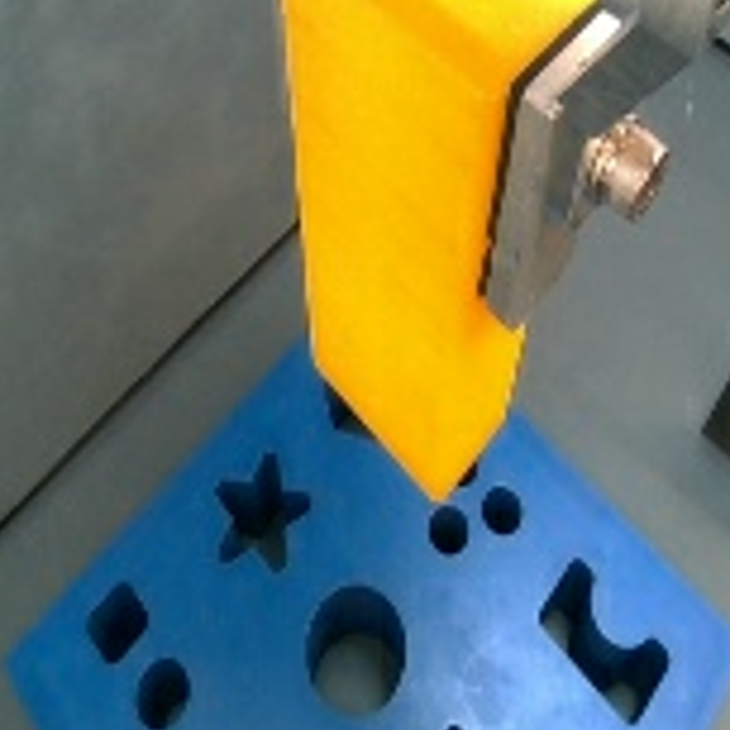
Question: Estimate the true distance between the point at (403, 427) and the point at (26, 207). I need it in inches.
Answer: Roughly 9.1 in.

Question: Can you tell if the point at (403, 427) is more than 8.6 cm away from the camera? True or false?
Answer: true

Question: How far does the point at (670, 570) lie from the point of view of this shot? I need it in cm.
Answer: 33.4 cm, roughly.

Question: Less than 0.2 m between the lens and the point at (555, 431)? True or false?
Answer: false

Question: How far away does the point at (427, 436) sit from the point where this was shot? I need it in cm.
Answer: Its depth is about 16.8 cm.

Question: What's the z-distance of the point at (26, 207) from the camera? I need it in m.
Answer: 0.331 m from the camera.

